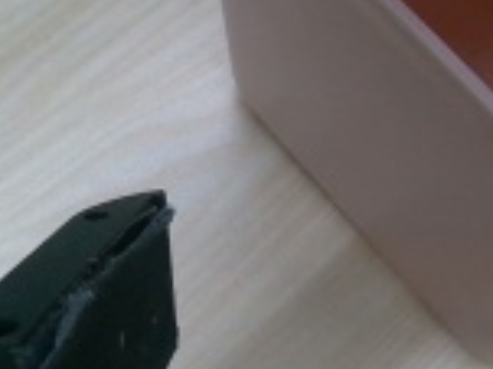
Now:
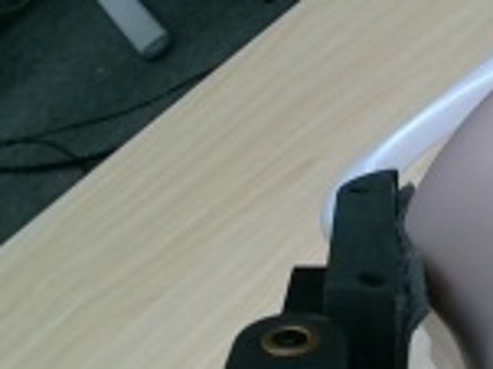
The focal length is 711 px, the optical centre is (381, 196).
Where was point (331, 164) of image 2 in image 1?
out of view
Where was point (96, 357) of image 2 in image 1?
out of view
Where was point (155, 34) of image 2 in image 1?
out of view
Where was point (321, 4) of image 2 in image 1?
out of view
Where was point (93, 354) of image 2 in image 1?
out of view
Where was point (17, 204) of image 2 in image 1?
out of view
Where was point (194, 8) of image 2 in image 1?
out of view
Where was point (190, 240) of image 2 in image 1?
out of view
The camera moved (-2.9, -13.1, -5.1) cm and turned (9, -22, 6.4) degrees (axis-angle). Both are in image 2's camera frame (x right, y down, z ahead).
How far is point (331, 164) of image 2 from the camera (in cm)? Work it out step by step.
Same point in image 1: out of view, so can't triangulate
Depth by eye ~ 42.7 cm
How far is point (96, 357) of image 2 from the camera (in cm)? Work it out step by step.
Same point in image 1: out of view, so can't triangulate
Depth by eye ~ 40.6 cm
